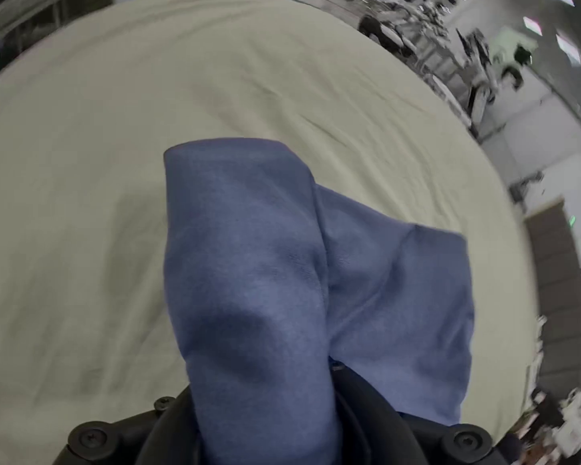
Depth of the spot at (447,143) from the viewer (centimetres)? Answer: Approx. 40.0 centimetres
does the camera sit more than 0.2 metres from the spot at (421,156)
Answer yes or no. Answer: Yes
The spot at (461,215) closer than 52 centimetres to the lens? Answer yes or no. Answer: Yes
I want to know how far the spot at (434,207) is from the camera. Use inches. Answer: Approx. 10.0 inches
